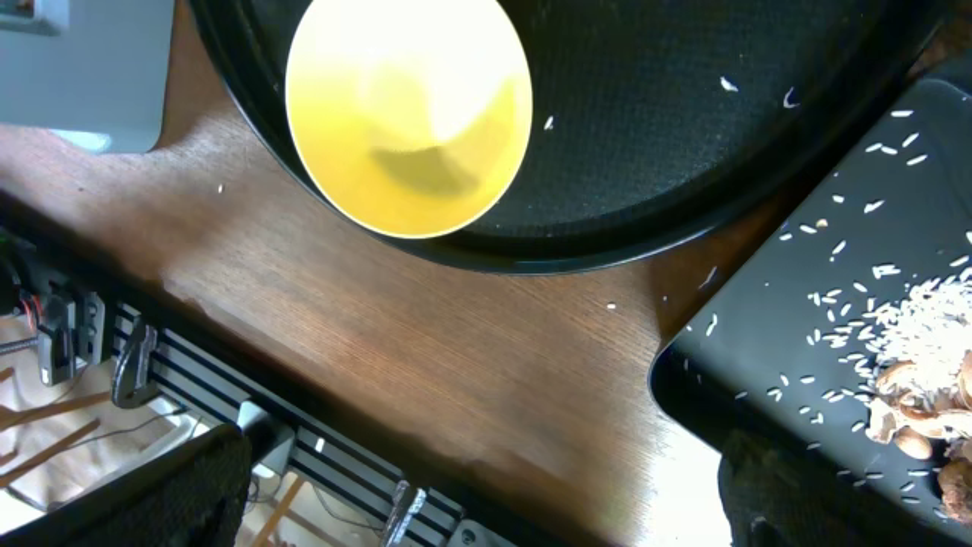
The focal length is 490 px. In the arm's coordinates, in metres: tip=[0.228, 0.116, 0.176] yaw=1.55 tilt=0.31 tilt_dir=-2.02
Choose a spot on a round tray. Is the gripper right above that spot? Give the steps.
Round tray: at (684, 139)
Where the gripper would land: (578, 243)
Gap right in the picture ≈ 0.047 m
Gap up in the picture ≈ 0.052 m
Picture right, in the arm's axes = (cos(yaw), sin(yaw)) = (cos(1.55), sin(1.55)) = (0.021, 1.000)
Picture up, in the arm's axes = (-sin(yaw), cos(yaw)) = (-1.000, 0.021)
Move = gap right × picture right + gap up × picture up = 0.047 × (0.021, 1.000) + 0.052 × (-1.000, 0.021) = (-0.051, 0.048) m
New position = tip + move = (0.228, 0.116) + (-0.051, 0.048) = (0.177, 0.164) m
Distance to move = √((-0.051)² + 0.048²) = 0.070 m
Lined up (within 0.02 m)? 0.070 ≥ 0.02, so no
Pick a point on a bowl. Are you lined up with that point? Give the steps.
Bowl: at (412, 113)
Where the gripper would land: (578, 243)
Gap right in the picture ≈ -0.091 m
Gap up in the picture ≈ 0.064 m
Picture right, in the arm's axes = (cos(yaw), sin(yaw)) = (cos(1.55), sin(1.55)) = (0.021, 1.000)
Picture up, in the arm's axes = (-sin(yaw), cos(yaw)) = (-1.000, 0.021)
Move = gap right × picture right + gap up × picture up = -0.091 × (0.021, 1.000) + 0.064 × (-1.000, 0.021) = (-0.066, -0.090) m
New position = tip + move = (0.228, 0.116) + (-0.066, -0.090) = (0.162, 0.026) m
Distance to move = √((-0.066)² + (-0.090)²) = 0.112 m
Lined up (within 0.02 m)? 0.112 ≥ 0.02, so no
